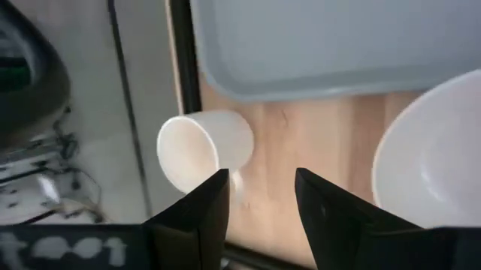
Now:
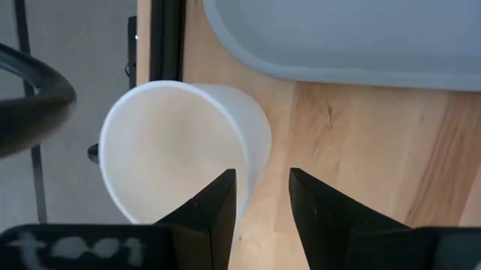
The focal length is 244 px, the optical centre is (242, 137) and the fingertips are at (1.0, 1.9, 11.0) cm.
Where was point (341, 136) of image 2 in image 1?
[295, 132]
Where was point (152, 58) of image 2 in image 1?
[183, 100]
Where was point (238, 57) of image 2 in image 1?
[224, 94]
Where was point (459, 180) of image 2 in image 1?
[373, 153]
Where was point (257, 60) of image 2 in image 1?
[233, 95]
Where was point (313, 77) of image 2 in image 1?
[269, 99]
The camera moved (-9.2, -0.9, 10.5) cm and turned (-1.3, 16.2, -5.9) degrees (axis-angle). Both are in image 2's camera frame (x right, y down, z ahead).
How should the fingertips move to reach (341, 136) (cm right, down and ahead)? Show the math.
In image 1: (295, 132)
Lens distortion: small
Corrected for the turn = (295, 132) rotated by (1.3, -16.2, 5.9) degrees = (226, 128)
Disparity in x = 226 - 341 = -115 px
Pixels from centre = 226 - 242 = -16 px
Depth = (focal length · move right - pixels from centre · move ahead) / disparity = (244 · (-9.2) - (-16) · 10.5) / (-115) = (-2244.8 - (-168)) / (-115) = -2076.8 / (-115) = 18.1 cm
Right of the camera = (x - centre x) · depth / focal length = (341 - 242) · 18.1 / 244 = 7.3 cm
Down from the camera = (y - centre y) · depth / focal length = (136 - 137) · 18.1 / 244 = -0.1 cm
From the fingertips = (right, down, depth) - fingertips = (7.3, -0.1, 18.1) - (1.0, 1.9, 11.0) = (6.3, -2.0, 7.1) cm
Between the fingers? no
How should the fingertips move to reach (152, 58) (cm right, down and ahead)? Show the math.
In image 1: (183, 100)
Lens distortion: small
Corrected for the turn = (183, 100) rotated by (1.3, -16.2, 5.9) degrees = (107, 79)
Disparity in x = 107 - 152 = -45 px
Pixels from centre = 107 - 242 = -135 px
Depth = (focal length · move right - pixels from centre · move ahead) / disparity = (244 · (-9.2) - (-135) · 10.5) / (-45) = (-2244.8 - (-1417.5)) / (-45) = -827.3 / (-45) = 18.4 cm
Right of the camera = (x - centre x) · depth / focal length = (152 - 242) · 18.4 / 244 = -6.8 cm
Down from the camera = (y - centre y) · depth / focal length = (58 - 137) · 18.4 / 244 = -6.0 cm
From the fingertips = (right, down, depth) - fingertips = (-6.8, -6.0, 18.4) - (1.0, 1.9, 11.0) = (-7.8, -7.9, 7.4) cm
Between the fingers? no
